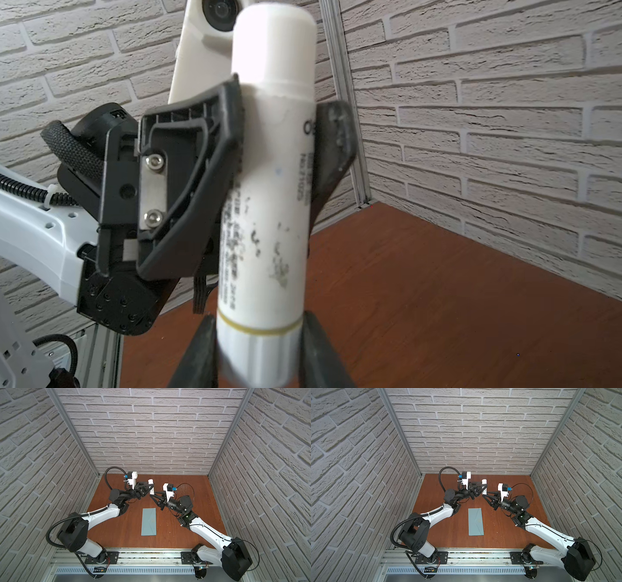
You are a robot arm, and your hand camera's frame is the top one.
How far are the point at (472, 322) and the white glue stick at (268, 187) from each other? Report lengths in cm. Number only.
53.1
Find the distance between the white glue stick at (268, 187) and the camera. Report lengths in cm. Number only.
7.2
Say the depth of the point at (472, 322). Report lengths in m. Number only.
0.510
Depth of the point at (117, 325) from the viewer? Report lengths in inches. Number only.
8.1
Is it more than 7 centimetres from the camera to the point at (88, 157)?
Yes
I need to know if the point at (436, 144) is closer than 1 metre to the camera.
Yes
